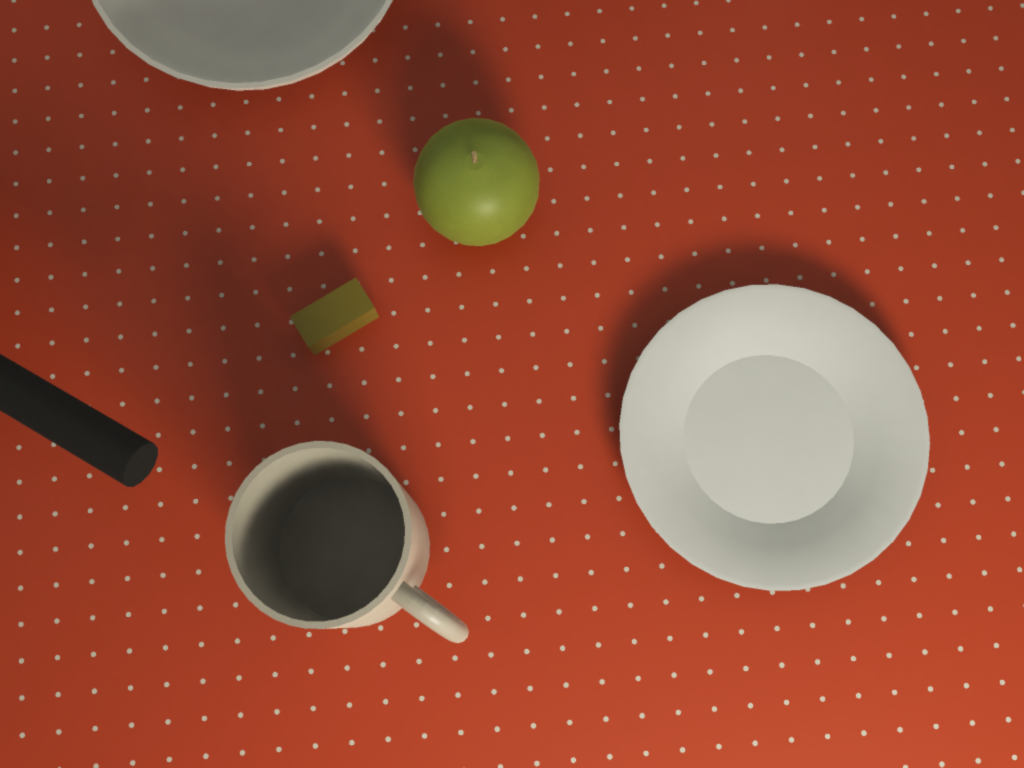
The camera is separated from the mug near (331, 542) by 63.4 centimetres.
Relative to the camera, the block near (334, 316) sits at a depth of 64.1 centimetres.
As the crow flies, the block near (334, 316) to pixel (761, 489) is 24.3 centimetres.
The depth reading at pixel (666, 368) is 64.2 centimetres.
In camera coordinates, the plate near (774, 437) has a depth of 64.4 centimetres.
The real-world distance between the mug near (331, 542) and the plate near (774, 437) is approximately 24.1 centimetres.
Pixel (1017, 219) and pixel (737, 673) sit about 29.5 centimetres from each other.
